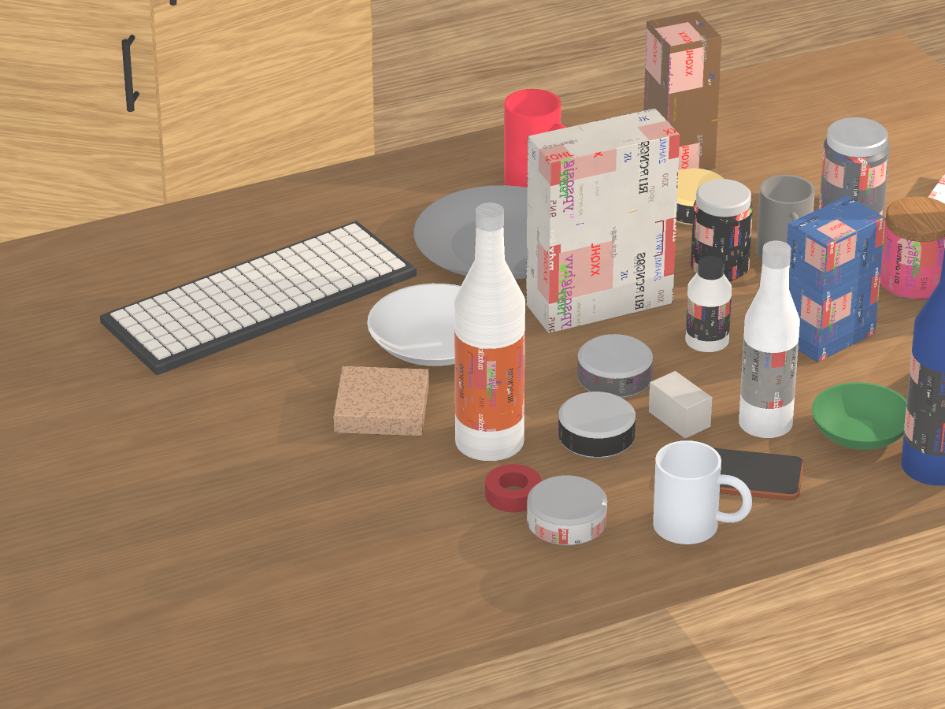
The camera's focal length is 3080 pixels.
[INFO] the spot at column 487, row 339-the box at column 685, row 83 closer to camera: spot at column 487, row 339
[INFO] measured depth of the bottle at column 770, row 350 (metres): 3.3
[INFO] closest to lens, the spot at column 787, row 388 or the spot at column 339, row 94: spot at column 787, row 388
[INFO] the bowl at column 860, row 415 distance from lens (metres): 3.4
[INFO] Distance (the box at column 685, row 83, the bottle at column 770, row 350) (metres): 0.6
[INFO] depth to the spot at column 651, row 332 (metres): 3.6
